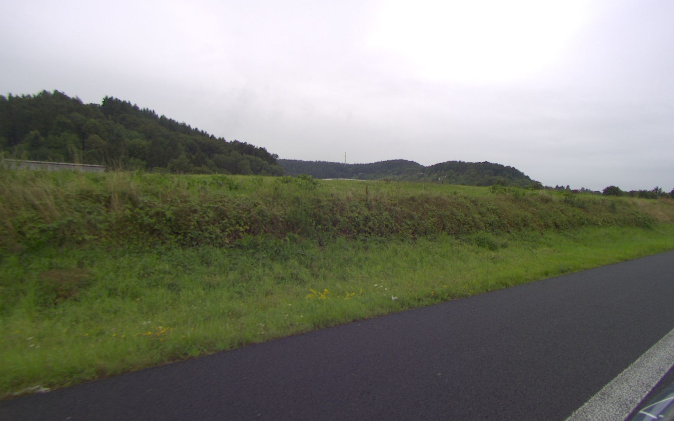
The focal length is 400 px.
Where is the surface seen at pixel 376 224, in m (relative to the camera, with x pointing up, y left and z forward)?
(-0.44, -1.29, 13.13)

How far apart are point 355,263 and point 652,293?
621 cm

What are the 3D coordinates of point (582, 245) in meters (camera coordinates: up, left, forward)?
(-1.63, -12.06, 19.71)

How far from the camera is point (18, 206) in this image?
743cm

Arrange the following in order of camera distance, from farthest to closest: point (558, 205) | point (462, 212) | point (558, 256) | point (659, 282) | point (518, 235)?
1. point (558, 205)
2. point (518, 235)
3. point (462, 212)
4. point (558, 256)
5. point (659, 282)

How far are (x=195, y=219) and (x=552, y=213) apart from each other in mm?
21131

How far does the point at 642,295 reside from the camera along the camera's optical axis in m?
7.68

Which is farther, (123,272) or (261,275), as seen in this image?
(261,275)

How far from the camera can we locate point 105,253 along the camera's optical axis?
7.63m

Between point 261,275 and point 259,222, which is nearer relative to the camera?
point 261,275

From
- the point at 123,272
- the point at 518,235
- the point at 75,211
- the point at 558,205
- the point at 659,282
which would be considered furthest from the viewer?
the point at 558,205

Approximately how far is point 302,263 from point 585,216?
22.8 m

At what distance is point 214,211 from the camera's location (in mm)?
9728

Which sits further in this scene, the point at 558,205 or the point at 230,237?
the point at 558,205

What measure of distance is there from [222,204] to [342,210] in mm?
4032

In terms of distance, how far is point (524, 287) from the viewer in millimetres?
8586

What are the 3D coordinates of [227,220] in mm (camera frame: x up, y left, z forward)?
(-225, 2655, 9639)

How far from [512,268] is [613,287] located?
9.26 feet

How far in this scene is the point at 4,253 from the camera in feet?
22.1

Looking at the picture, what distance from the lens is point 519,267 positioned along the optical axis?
11.7 m

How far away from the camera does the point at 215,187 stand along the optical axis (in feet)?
40.0

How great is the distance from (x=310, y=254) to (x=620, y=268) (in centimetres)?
934

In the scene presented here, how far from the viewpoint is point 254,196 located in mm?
11039
